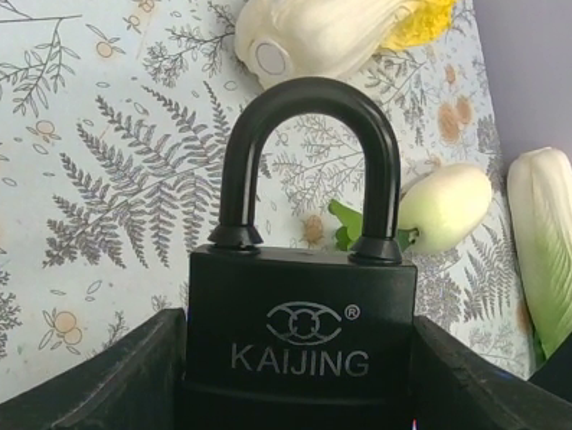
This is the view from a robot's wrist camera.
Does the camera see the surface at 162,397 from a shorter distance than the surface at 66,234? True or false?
true
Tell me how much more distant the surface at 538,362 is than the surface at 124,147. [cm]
approx. 33.5 cm
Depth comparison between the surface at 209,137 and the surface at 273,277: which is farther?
the surface at 209,137
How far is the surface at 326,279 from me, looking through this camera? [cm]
approx. 12.4 cm
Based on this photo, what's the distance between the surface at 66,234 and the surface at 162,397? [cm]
approx. 16.6 cm
